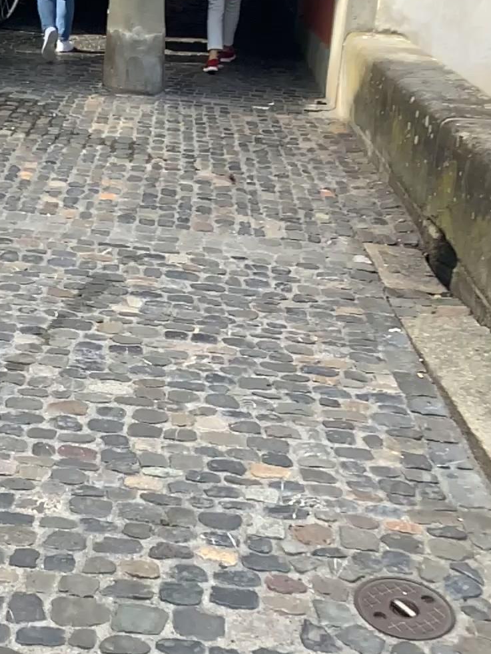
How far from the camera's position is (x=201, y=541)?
2603 millimetres

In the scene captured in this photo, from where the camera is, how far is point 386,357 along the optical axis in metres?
3.84

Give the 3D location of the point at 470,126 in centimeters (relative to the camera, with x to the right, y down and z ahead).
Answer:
(104, -92, 496)

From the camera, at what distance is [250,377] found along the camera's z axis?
3534 mm

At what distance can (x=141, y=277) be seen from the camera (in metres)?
4.28

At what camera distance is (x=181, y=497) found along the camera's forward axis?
2782 mm

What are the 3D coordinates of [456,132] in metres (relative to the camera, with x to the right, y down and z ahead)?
(0.97, -0.90, 4.95)

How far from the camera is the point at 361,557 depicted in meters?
2.65

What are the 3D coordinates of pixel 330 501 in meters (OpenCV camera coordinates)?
(0.23, 0.47, 2.87)

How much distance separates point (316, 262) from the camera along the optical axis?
4.72 metres

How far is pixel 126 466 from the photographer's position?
289 centimetres

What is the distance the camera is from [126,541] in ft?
8.38
